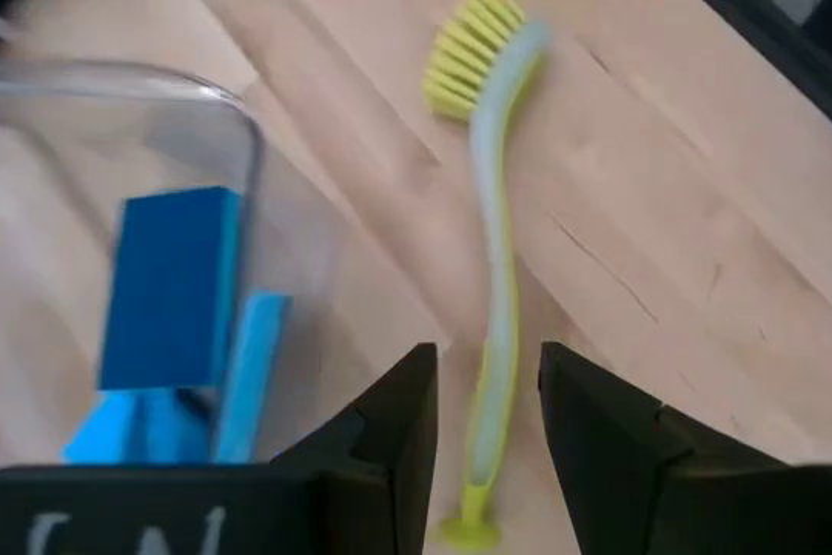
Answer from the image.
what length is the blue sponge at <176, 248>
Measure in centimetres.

I'd guess 10.2 cm.

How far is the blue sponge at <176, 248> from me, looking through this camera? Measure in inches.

Somewhere near 10.2 in.

